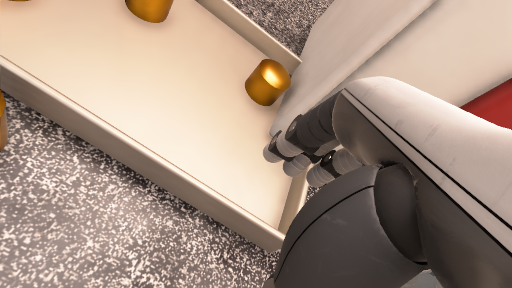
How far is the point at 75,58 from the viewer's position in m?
0.442

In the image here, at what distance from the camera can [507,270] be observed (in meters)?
0.064

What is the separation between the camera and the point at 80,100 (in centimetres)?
41.6

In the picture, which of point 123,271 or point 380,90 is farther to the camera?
point 123,271

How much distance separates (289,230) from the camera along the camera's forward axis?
0.121 metres

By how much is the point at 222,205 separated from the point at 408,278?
0.327 m

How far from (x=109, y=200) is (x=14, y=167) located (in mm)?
107

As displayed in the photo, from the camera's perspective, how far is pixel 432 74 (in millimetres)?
385

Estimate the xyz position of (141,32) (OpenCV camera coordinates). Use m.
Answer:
(-0.196, -0.191, 0.532)

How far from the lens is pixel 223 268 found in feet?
1.389

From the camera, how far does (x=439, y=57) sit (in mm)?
368

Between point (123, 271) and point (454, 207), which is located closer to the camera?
point (454, 207)

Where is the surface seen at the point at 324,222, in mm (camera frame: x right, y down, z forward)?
(23, 26, 105)

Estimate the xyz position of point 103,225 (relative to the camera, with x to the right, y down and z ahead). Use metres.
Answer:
(-0.183, 0.098, 0.371)

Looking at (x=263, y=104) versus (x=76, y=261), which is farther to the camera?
(x=263, y=104)

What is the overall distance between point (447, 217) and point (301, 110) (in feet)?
1.403

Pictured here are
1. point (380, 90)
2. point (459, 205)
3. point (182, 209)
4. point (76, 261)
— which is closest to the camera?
point (459, 205)

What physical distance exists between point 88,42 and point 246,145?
29.0cm

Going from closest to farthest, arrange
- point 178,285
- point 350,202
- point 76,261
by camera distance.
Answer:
point 350,202, point 76,261, point 178,285

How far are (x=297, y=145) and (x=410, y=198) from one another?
5.38 inches

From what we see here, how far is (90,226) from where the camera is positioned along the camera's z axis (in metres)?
0.364

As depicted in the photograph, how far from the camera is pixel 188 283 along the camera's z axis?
1.281 feet

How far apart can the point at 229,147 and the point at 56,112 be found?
0.802ft
